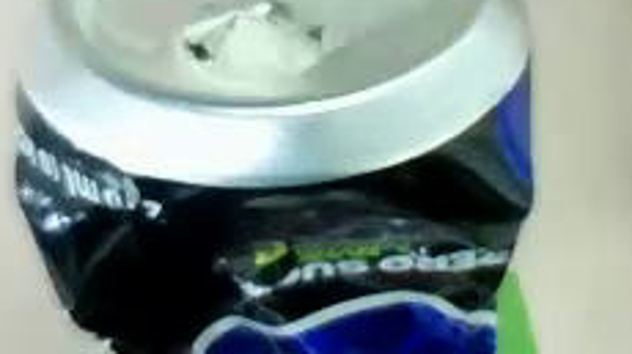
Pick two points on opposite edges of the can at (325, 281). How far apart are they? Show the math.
Real size ≈ 4.8 cm
Edge pixels: (53, 281), (501, 281)
Size in the image = 501 - 53 = 448 px
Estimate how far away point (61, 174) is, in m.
0.099
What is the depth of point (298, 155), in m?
0.093
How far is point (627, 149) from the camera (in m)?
0.266
